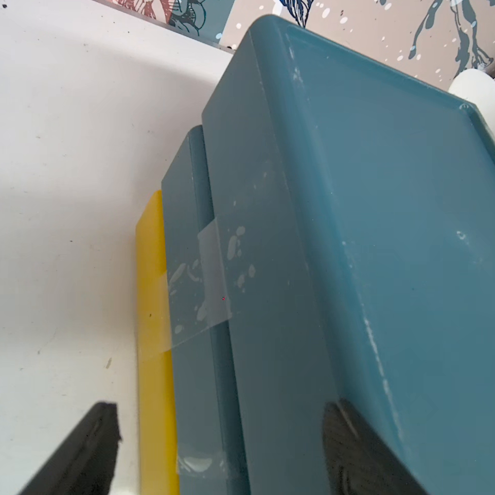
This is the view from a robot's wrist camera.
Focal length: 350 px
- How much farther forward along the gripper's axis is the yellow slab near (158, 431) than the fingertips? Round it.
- roughly 8 centimetres
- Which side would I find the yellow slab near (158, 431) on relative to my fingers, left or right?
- left
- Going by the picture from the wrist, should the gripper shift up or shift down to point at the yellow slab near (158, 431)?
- down
